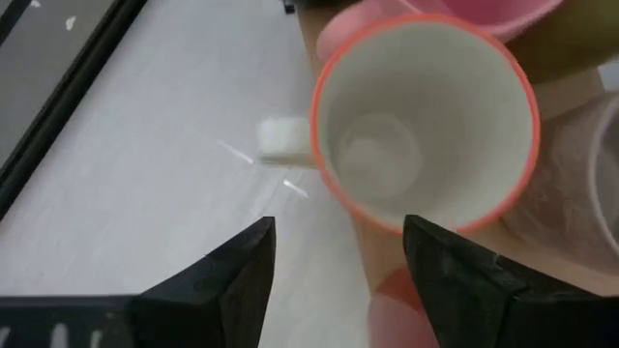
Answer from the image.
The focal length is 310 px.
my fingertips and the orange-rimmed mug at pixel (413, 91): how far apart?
~8.0 centimeters.
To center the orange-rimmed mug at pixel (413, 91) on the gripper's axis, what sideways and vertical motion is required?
3.8 centimeters right, 4.3 centimeters up.
